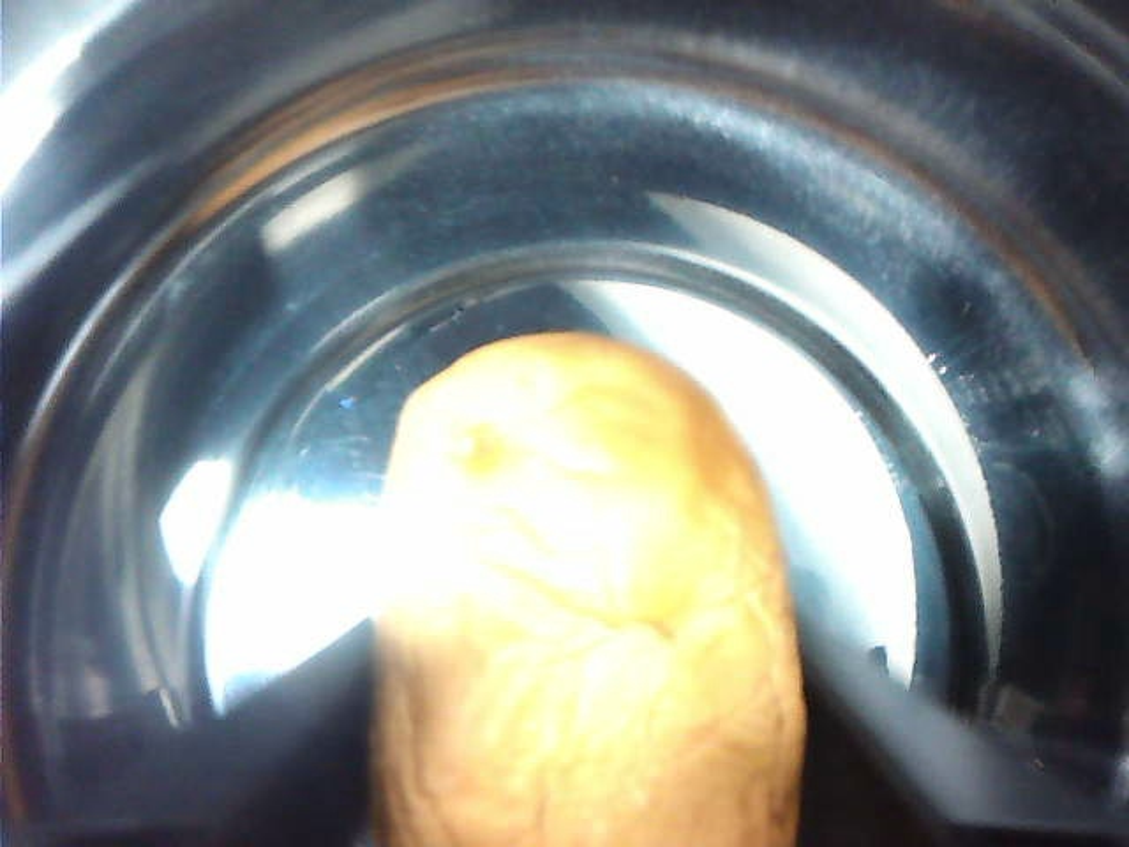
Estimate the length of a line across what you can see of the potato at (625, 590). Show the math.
Real size ≈ 4.4 cm
Edges: (401, 590), (787, 590)
Apparent size = 787 - 401 = 386 px
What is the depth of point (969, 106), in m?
0.107
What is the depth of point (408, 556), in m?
0.090
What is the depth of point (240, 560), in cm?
14.0
